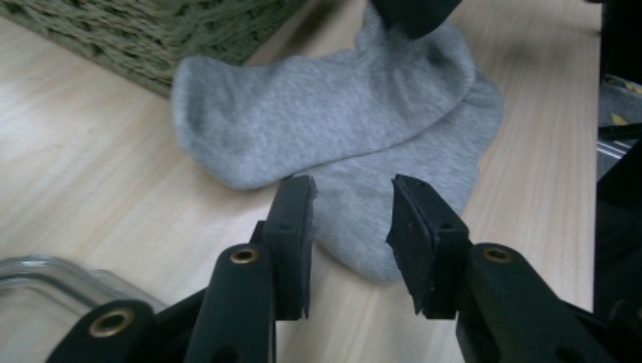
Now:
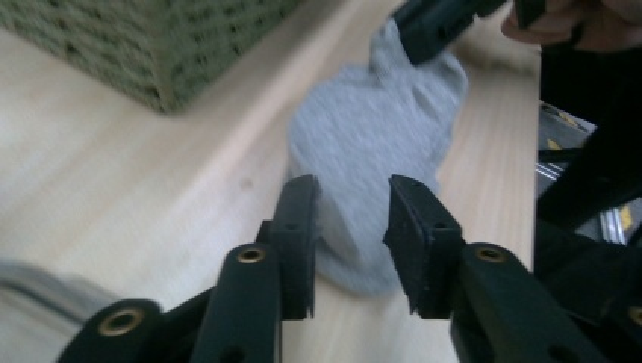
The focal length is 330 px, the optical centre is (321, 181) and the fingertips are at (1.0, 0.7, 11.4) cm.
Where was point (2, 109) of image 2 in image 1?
[40, 112]
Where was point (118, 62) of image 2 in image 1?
[140, 59]
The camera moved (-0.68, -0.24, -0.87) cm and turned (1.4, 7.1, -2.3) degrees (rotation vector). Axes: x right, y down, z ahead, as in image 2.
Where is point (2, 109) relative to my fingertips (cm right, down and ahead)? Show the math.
In image 1: (40, 112)
Lens distortion: small
Corrected for the turn = (40, 112) rotated by (-1.4, -7.1, 2.3) degrees = (-34, 99)
Shift in x = -34 - 2 = -36 px
Pixels from centre = -34 - 321 = -355 px
Depth = (focal length * move right - pixels from centre * move ahead) / shift = (330 * (-0.68) - (-355) * (-0.87)) / (-36) = (-224.4 - 308.85) / (-36) = -533.25 / (-36) = 14.8 cm
Right of the camera ~ -14.5 cm
Down from the camera ~ -3.3 cm
From the fingertips = (right, down, depth) - fingertips = (-14.5, -3.3, 14.8) - (1.0, 0.7, 11.4) = (-15.5, -4.0, 3.4) cm
Would closing now pinch that exact spot? no
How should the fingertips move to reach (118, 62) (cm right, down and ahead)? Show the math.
In image 1: (140, 59)
Lens distortion: small
Corrected for the turn = (140, 59) rotated by (-1.4, -7.1, 2.3) degrees = (90, 50)
Shift in x = 90 - 118 = -28 px
Pixels from centre = 90 - 321 = -231 px
Depth = (focal length * move right - pixels from centre * move ahead) / shift = (330 * (-0.68) - (-231) * (-0.87)) / (-28) = (-224.4 - 200.97) / (-28) = -425.37 / (-28) = 15.2 cm
Right of the camera ~ -9.5 cm
Down from the camera ~ -5.6 cm
From the fingertips = (right, down, depth) - fingertips = (-9.5, -5.6, 15.2) - (1.0, 0.7, 11.4) = (-10.5, -6.3, 3.8) cm
Would closing now pinch that exact spot? no
